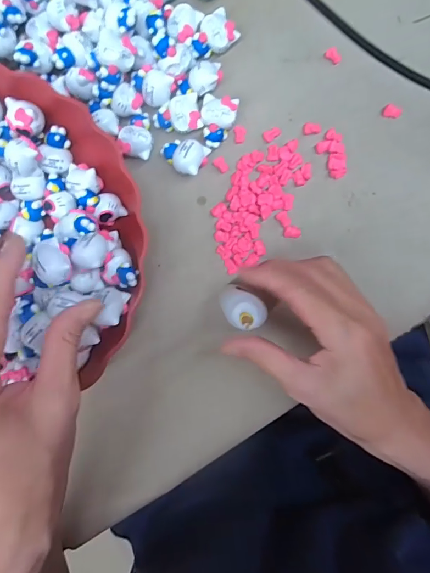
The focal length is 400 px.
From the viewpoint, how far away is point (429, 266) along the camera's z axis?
30.2 centimetres

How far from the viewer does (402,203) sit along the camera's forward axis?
0.975ft

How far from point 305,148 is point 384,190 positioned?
0.214 feet

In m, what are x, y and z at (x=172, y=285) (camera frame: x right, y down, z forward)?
(-0.033, -0.002, 0.310)

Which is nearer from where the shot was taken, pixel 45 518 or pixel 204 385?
pixel 45 518

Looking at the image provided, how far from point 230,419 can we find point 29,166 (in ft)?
0.76

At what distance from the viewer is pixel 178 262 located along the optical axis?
1.014 ft

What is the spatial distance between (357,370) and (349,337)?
0.78 inches

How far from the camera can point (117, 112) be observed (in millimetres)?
282

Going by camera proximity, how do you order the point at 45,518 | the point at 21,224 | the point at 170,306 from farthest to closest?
the point at 170,306 → the point at 21,224 → the point at 45,518

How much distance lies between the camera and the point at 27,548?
8.09 inches

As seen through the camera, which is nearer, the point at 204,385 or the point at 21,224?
the point at 21,224

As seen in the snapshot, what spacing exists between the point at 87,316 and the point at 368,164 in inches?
8.83

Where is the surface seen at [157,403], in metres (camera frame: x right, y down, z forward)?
(-0.045, 0.090, 0.319)

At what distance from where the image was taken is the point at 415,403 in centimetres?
27.1

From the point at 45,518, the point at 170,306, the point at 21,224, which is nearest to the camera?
the point at 45,518

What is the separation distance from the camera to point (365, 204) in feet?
0.98

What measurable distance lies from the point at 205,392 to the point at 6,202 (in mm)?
205

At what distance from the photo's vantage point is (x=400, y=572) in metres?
0.25

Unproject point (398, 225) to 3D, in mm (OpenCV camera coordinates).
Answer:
(134, -46, 300)

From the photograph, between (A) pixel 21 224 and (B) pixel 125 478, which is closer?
(A) pixel 21 224

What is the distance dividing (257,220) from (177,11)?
0.528 ft

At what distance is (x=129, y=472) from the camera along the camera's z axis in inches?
12.69
